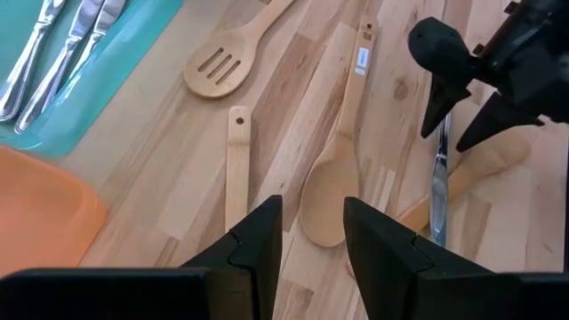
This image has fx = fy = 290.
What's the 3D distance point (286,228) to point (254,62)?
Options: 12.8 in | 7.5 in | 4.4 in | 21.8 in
7.5 in
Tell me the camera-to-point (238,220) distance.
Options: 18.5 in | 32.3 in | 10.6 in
10.6 in
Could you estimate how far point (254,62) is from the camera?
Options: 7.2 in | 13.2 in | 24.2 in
13.2 in
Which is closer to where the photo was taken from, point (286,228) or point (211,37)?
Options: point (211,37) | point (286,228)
point (286,228)
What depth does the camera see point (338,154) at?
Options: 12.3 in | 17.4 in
12.3 in
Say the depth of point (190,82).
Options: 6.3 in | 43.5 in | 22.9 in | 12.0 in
12.0 in
